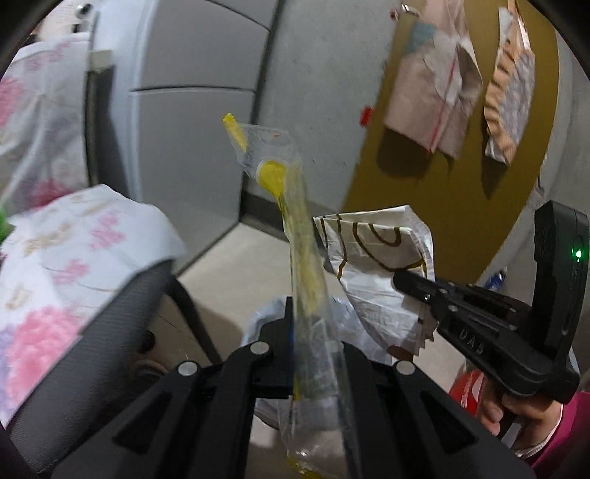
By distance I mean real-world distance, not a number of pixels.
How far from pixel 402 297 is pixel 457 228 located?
78.4 centimetres

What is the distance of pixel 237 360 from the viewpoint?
71 millimetres

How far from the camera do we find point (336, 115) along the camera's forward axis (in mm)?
736

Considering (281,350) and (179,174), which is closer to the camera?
(281,350)

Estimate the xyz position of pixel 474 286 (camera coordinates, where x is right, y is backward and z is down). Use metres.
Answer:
(0.162, -0.155, 0.034)

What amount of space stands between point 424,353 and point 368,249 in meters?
0.777

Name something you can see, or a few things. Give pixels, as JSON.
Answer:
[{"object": "clear yellow-printed wrapper", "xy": [301, 258]}, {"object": "chair", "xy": [92, 354]}]

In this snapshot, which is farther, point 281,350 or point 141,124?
point 141,124

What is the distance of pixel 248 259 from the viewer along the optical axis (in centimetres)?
89.2

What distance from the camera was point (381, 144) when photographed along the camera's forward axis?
678 millimetres

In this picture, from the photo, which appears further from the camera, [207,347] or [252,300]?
[252,300]

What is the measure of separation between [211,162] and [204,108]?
193mm

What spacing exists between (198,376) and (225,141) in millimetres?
770

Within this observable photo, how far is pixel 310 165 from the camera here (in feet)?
2.889

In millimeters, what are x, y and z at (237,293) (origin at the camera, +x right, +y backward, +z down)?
(-195, -749, 152)

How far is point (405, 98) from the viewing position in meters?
0.490

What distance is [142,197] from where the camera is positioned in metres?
0.459

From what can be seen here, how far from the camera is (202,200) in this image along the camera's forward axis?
2.335 feet
